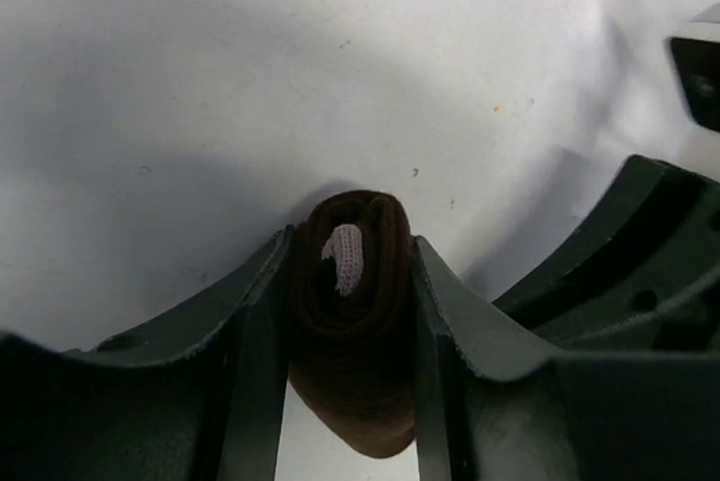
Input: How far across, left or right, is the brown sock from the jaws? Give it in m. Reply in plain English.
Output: 0.002 metres right, more or less.
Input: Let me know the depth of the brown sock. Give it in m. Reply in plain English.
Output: Its depth is about 0.129 metres.
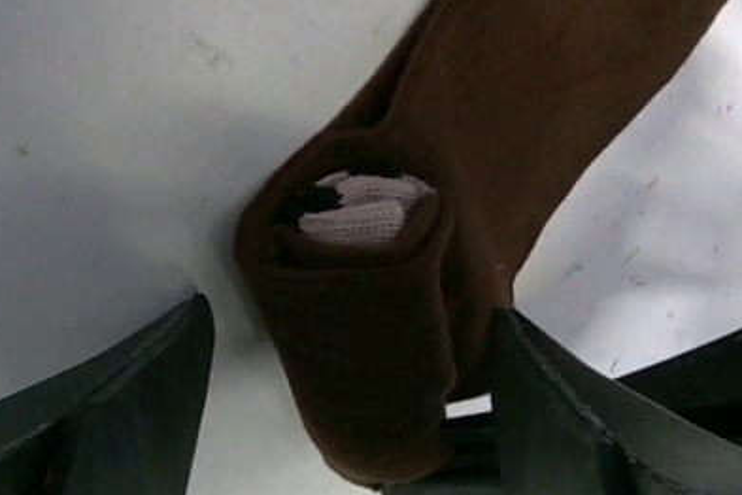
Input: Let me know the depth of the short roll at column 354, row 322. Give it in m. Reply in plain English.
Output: Its depth is about 0.145 metres.
